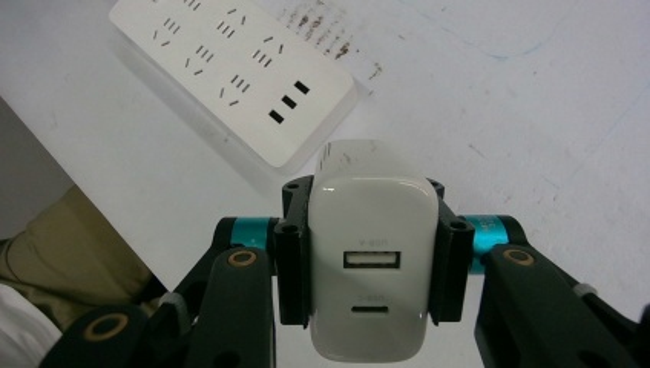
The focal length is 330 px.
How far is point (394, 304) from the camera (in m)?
0.084
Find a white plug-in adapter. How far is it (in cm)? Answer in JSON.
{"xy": [373, 198], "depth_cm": 7.6}
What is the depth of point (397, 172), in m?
0.078
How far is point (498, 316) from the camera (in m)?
0.067
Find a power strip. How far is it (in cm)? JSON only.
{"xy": [278, 92], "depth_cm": 24.2}
